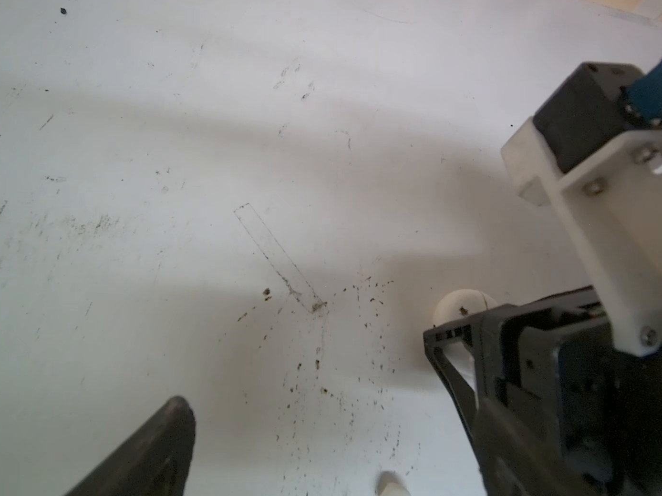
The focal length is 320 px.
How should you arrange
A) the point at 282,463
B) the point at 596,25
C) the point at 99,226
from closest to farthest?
the point at 282,463
the point at 99,226
the point at 596,25

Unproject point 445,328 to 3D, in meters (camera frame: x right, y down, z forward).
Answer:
(0.060, 0.039, 0.168)

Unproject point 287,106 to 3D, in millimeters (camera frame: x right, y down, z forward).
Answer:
(-36, -111, 262)

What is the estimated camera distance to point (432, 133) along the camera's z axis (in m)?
0.278

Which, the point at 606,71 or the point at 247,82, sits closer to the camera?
the point at 606,71

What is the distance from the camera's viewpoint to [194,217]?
212 mm

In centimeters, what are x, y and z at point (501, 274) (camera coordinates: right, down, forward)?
(12.7, 1.8, 23.6)

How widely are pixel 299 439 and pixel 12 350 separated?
0.154m

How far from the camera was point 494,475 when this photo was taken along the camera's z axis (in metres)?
0.087

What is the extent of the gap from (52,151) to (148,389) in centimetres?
16.1

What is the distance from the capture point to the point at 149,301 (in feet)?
0.620

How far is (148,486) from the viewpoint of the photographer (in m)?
0.077

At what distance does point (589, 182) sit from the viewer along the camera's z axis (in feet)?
0.367

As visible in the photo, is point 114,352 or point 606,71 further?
point 114,352

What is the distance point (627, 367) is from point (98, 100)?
0.326 m

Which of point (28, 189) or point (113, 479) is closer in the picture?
point (113, 479)

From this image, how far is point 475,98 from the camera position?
1.005 feet

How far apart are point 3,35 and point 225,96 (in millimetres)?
167

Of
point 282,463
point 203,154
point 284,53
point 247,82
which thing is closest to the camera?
point 282,463

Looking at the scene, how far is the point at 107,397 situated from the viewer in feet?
0.554

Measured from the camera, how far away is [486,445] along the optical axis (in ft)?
0.298

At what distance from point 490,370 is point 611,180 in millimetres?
78

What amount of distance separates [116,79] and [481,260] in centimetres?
30.5
